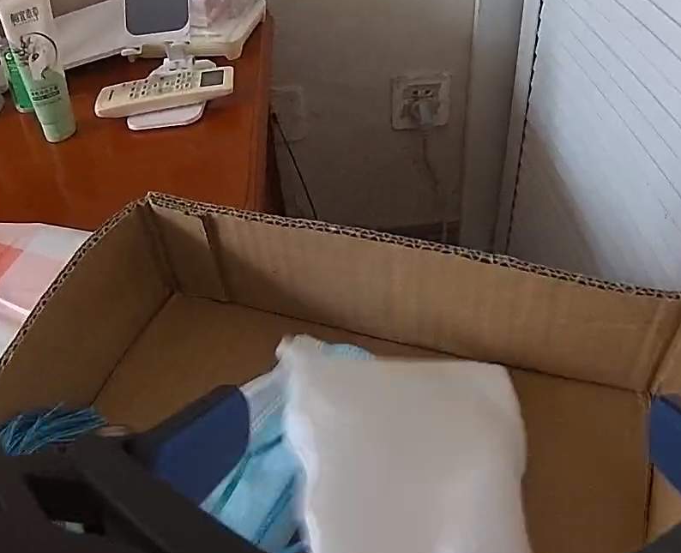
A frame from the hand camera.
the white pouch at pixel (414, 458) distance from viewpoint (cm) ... 21.8
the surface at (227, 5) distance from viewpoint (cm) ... 67.2
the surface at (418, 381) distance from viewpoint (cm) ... 25.5
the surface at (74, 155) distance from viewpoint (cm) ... 55.5
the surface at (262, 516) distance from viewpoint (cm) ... 21.3
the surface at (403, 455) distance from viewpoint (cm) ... 21.8
